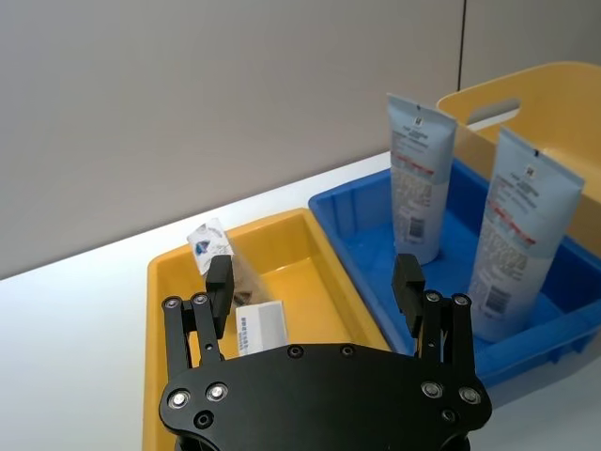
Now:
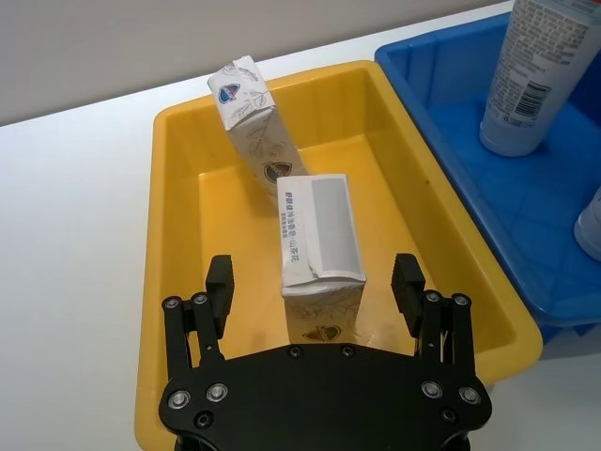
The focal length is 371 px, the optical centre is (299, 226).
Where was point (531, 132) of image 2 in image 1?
[426, 247]
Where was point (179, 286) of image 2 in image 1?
hidden
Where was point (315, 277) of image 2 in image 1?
hidden
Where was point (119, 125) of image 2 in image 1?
[116, 267]
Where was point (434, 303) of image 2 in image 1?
on the gripper
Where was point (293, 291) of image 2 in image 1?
hidden
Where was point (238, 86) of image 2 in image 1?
[208, 242]
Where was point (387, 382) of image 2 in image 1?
on the gripper
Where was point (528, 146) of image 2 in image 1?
[428, 256]
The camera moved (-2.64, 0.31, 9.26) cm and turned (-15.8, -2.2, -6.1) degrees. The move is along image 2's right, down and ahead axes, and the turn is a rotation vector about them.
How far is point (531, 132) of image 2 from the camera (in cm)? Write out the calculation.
Match in image 1: (426, 247)
Lens distortion: small
Corrected for the turn = (426, 247) rotated by (15.8, 2.2, 6.1) degrees = (447, 158)
Shift in x = 447 - 531 = -84 px
Pixels from centre = 447 - 299 = 148 px
Depth = (focal length * move right - pixels from centre * move ahead) / shift = (371 * (-2.64) - 148 * 9.26) / (-84) = (-979.44 - 1370.48) / (-84) = -2349.92 / (-84) = 28.0 cm
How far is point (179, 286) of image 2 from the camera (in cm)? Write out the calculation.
Match in image 1: hidden, so can't triangulate
Depth: about 23.1 cm
